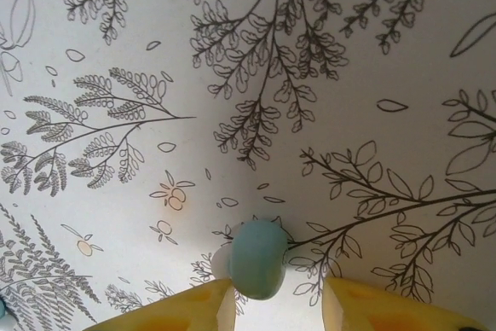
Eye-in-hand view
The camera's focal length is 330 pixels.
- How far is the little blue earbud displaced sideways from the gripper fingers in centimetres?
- 0.6cm to the left
